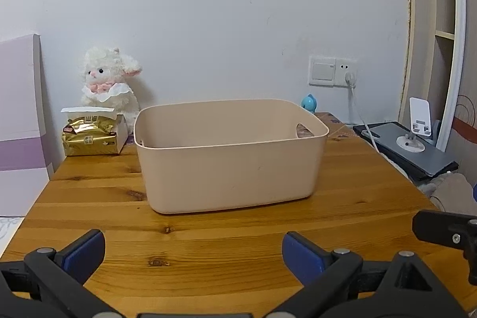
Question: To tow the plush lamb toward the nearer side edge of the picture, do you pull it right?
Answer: no

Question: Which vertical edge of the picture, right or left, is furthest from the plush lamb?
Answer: right

